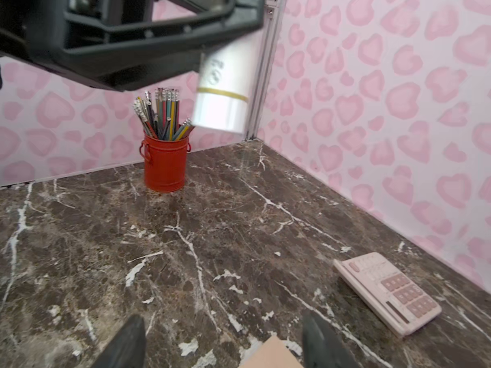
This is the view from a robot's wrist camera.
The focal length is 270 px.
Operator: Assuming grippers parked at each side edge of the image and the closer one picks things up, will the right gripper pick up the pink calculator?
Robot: yes
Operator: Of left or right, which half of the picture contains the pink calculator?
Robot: right
